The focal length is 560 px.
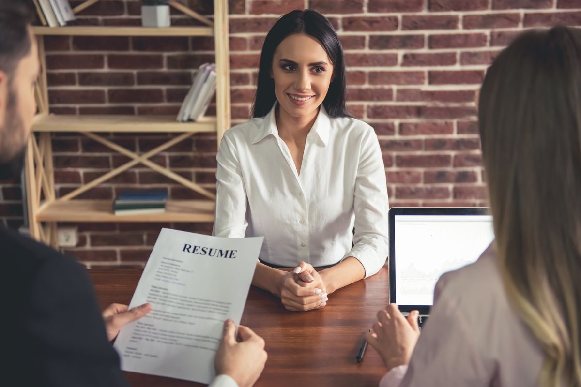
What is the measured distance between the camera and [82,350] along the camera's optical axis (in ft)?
2.10

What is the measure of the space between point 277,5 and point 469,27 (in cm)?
91

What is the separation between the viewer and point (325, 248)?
1.79 meters

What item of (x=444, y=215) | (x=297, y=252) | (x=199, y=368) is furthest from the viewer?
(x=297, y=252)

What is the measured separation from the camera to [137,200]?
2629mm

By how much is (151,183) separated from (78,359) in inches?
88.2

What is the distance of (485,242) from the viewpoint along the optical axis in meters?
1.20

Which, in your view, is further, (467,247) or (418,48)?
(418,48)

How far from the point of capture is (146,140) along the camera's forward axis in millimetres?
2752

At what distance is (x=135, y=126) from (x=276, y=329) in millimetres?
1560

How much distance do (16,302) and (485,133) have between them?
0.60 m

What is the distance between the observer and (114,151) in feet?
9.07

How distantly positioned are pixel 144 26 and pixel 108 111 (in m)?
0.50

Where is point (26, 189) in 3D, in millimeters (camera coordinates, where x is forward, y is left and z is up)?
(2557, 1209, 17)

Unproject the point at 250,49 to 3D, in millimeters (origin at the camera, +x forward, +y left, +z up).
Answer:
(2633, 189, 683)

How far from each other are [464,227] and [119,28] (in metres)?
1.81

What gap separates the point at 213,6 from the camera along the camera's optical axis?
2.59 m

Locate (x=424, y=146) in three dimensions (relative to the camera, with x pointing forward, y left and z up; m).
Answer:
(2.74, -0.66, 0.23)

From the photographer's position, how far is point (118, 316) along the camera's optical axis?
1081mm

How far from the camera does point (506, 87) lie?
70 cm

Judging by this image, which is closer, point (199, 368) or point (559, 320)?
point (559, 320)

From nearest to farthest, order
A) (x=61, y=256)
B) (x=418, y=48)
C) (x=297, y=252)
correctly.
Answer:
(x=61, y=256) < (x=297, y=252) < (x=418, y=48)
